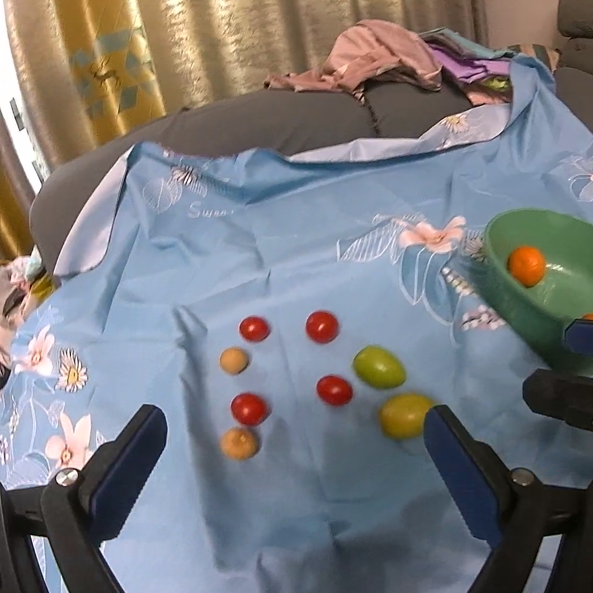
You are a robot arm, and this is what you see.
Query: The red tomato at (x=249, y=410) width? Round it.
Result: 0.03 metres
Query: Tell me how far it is between the blue floral cloth at (x=328, y=546) and the red tomato at (x=249, y=410). Round it.
Result: 0.13 metres
Query: What's nearer the camera in this picture, the blue floral cloth or the red tomato at (x=249, y=410)?
Result: the blue floral cloth
